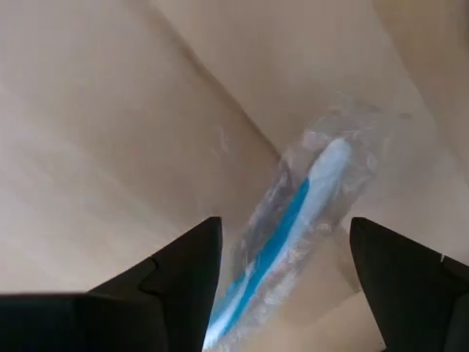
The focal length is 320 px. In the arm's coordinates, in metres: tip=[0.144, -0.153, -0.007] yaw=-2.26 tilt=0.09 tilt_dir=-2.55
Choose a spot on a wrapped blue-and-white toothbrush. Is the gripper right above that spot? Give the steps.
Wrapped blue-and-white toothbrush: pixel (280, 240)
Spot straight below the gripper: (289, 234)
Gap right in the image ≈ -0.003 m
Gap up in the image ≈ -0.001 m
Image right, in the arm's axes = (cos(yaw), sin(yaw)) = (cos(-2.26), sin(-2.26)) = (-0.636, -0.772)
Image up, in the arm's axes = (-sin(yaw), cos(yaw)) = (0.772, -0.636)
Move = gap right × image right + gap up × image up = -0.003 × (-0.636, -0.772) + (-0.001) × (0.772, -0.636) = (0.001, 0.003) m
Target = tip + move = (0.144, -0.153) + (0.001, 0.003) = (0.145, -0.150) m
Distance to move = √(0.001² + 0.003²) = 0.003 m
Lined up (within 0.02 m)? 0.003 < 0.02, so yes
